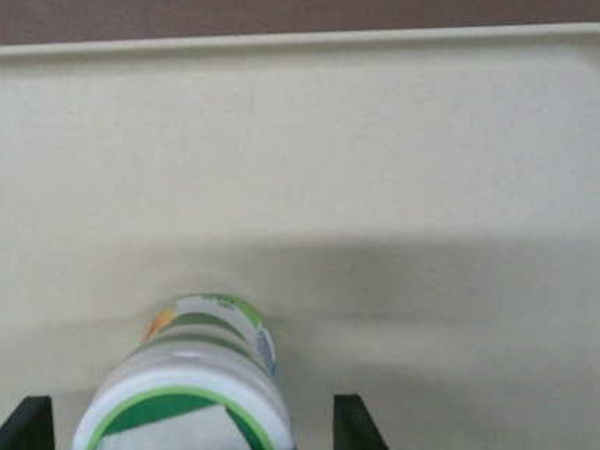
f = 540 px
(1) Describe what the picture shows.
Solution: A white and green container stands on a cream-coloured, tray-like surface, between two dark gripper fingers at the bottom edge of the view.
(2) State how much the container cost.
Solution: Can't tell from the photo.
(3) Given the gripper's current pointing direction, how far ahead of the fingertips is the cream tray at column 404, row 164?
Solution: ~2 inches
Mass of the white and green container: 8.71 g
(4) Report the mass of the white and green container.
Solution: The container's mass is given as 8.71 g.
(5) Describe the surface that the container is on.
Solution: It is a plain, cream-coloured surface with a raised rim along its far edge.
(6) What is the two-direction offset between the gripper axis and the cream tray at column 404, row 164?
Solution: 3 inches right / 3 inches up
